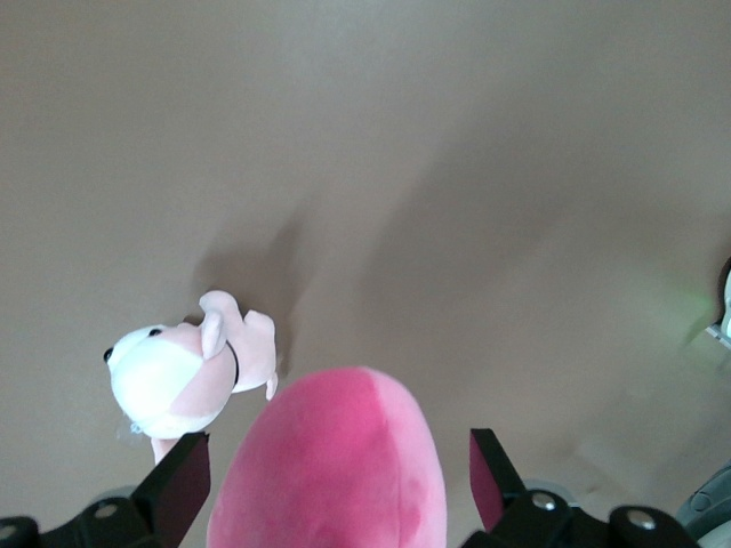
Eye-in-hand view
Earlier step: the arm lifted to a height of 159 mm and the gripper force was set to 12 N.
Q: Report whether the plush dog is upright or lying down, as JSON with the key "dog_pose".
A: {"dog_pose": "lying down"}
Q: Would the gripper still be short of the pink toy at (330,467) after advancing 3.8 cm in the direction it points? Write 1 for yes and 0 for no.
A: 1
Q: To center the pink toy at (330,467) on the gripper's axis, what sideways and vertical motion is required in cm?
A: 0.9 cm left and 5.6 cm down to line up with the pink toy at (330,467).
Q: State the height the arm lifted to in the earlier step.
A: The arm lifted to a height of 159 mm.
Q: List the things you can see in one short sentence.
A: I can see a pale pink and white plush dog, a bright pink plush object, black gripper jaws, and parts of some objects at the right edge.
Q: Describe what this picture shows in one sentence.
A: A gripper's black jaws are on either side of a fuzzy pink object, with a small pink and white plush dog lying nearby on a plain greyish-beige surface.
